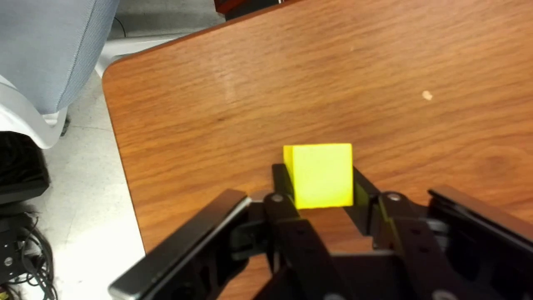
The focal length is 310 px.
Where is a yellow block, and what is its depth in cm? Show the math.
Position in the image: (319, 163)
Opposite edges: (317, 144), (320, 207)
Apparent size = sqrt((320 - 317)^2 + (207 - 144)^2) = 63 px
Real size: about 3.1 cm
Depth = focal length * real size / apparent size = 310 * 3.1 / 63 = 15.3 cm
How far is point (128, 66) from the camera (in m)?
0.205
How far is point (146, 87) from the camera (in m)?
0.203
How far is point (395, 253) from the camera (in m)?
0.096
